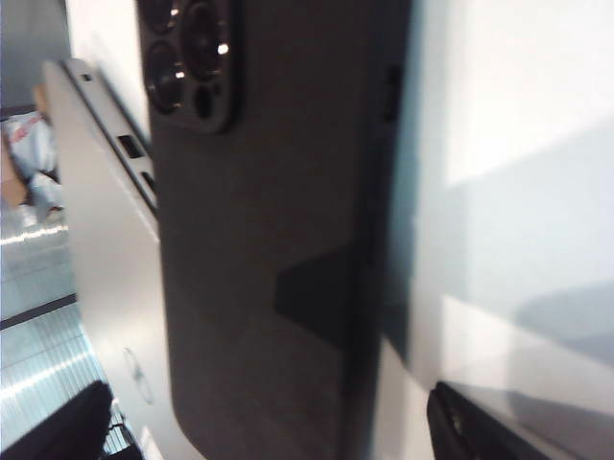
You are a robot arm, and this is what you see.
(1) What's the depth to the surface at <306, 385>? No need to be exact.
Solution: about 4 inches
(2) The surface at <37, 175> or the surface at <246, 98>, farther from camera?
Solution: the surface at <37, 175>
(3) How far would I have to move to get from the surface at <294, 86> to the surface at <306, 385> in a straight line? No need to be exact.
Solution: about 3 inches
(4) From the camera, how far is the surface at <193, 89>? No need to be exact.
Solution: about 4 inches
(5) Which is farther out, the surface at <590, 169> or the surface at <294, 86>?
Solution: the surface at <294, 86>
